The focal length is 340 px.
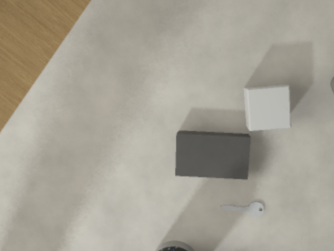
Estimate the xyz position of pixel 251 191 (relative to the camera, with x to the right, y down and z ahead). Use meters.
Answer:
(0.101, 0.079, 0.387)

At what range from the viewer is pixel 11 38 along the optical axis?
1.386 meters

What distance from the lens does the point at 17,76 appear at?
1.402 m

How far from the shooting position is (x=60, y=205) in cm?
42.5

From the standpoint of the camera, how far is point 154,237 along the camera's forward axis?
413mm

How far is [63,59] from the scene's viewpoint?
400mm

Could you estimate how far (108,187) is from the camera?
41.3cm

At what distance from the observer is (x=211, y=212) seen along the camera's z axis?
1.305 ft

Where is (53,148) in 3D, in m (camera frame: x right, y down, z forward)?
(-0.132, 0.028, 0.416)

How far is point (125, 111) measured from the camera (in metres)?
0.397

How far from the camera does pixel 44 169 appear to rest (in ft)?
1.383

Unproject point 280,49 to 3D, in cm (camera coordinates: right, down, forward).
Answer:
(12.6, -8.3, 36.2)
